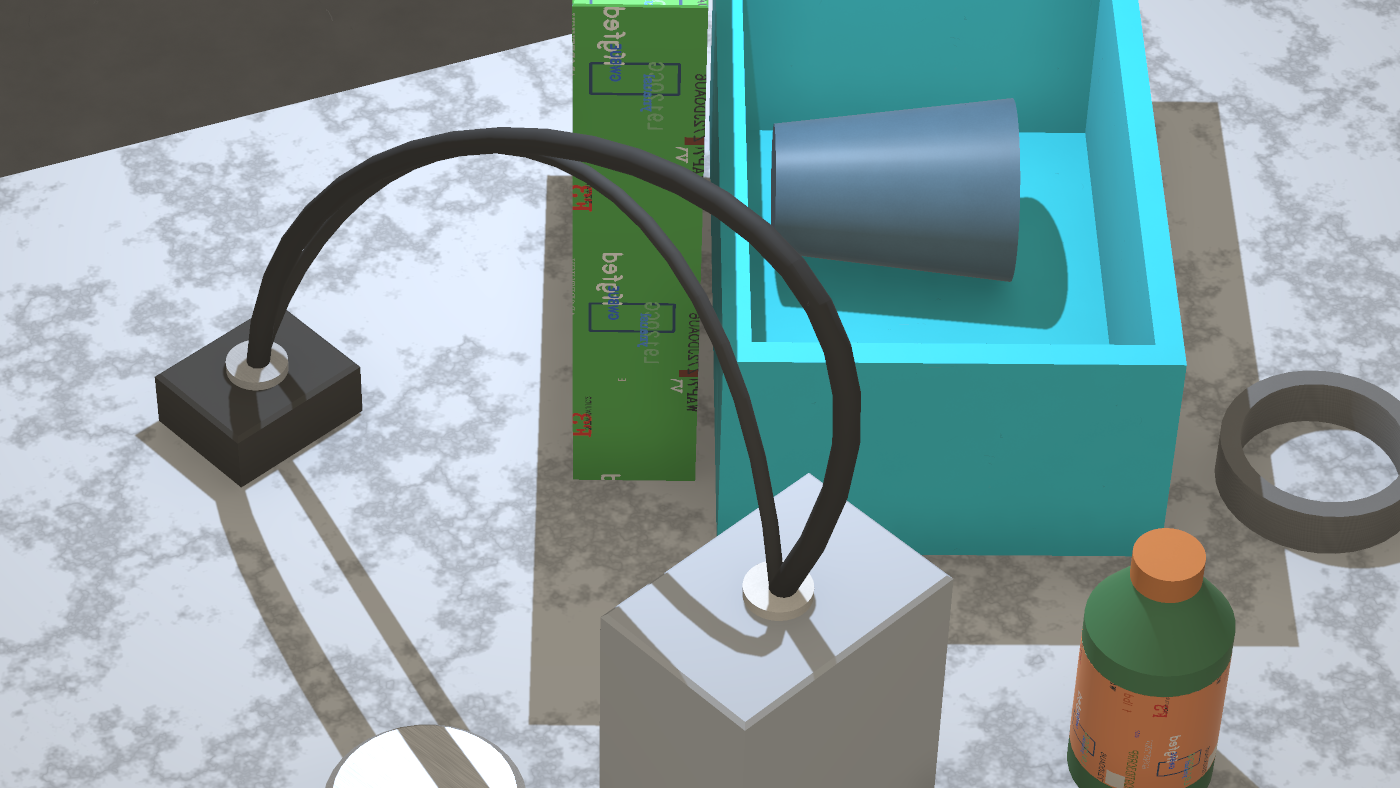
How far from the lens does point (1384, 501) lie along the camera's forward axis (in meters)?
1.898

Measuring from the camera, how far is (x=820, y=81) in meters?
2.082

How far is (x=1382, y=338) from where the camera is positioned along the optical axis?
200.9cm

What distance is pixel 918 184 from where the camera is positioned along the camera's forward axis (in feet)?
6.464

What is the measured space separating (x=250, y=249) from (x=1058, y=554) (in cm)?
42.6

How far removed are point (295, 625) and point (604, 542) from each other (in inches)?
5.73

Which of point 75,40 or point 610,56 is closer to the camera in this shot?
point 610,56

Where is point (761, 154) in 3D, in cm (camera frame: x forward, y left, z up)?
(209.0, -3.0, 11.9)

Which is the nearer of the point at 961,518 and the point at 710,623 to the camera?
the point at 710,623

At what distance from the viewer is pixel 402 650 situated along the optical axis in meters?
1.854

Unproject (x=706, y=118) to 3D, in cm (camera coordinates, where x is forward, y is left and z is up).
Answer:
(211.4, -0.3, 13.8)

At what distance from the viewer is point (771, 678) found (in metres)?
1.657

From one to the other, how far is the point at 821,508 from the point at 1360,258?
1.665 feet

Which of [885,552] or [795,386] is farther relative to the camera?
[795,386]

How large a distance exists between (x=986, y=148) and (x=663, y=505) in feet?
0.752

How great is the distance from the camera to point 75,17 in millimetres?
3199

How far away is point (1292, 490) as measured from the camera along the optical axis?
193.6 cm

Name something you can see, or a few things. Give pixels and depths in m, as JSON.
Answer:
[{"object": "cup", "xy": [903, 188], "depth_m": 1.971}, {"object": "box", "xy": [614, 262], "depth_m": 1.836}]
